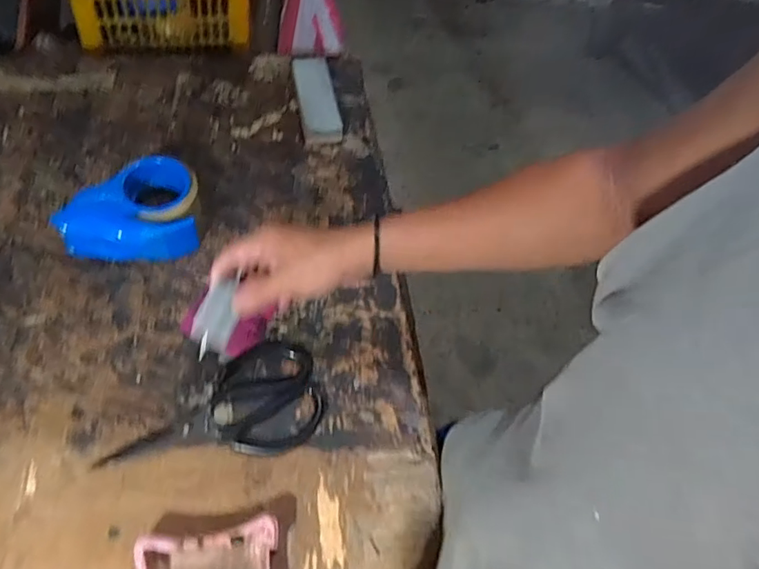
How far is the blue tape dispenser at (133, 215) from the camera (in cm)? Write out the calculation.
Endpoints: (50, 221), (196, 221)
True size ≈ 17.4 cm
Size in pixels = 196 − 50 = 146 px
Focal length ≈ 530 px
Distance = focal length × true size / size in pixels = 530 × 17.4 / 146 = 63.2 cm
